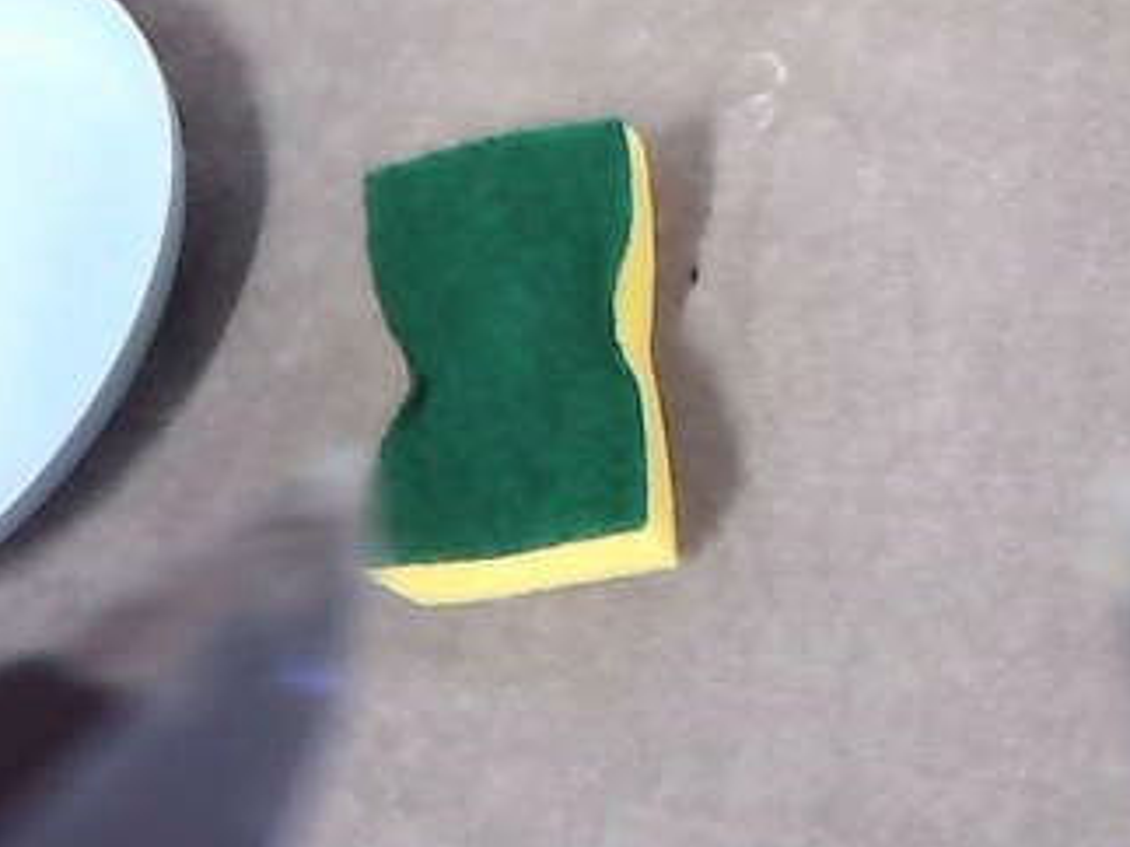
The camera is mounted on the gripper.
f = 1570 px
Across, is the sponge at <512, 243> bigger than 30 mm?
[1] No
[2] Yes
[2]
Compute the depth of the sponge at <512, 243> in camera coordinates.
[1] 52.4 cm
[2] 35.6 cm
[2]
